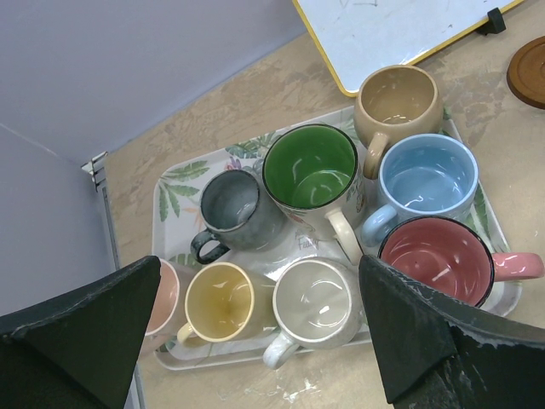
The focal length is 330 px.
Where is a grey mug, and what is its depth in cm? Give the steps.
Location: (232, 206)
Opposite edges: (203, 188), (249, 249)
Size in pixels = sqrt((249 - 203)^2 + (249 - 188)^2) = 76 px
True size ≈ 9.4 cm
Depth = focal length * true size / size in pixels = 330 * 9.4 / 76 = 40.8 cm
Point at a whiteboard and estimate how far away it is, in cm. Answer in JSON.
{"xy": [362, 36], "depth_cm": 45.4}
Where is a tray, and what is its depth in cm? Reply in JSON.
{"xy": [176, 216], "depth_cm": 52.4}
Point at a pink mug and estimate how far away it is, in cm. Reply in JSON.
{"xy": [436, 250], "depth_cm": 32.4}
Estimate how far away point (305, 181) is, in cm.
43.2
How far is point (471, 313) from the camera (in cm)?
8.2
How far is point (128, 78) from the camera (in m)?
0.558
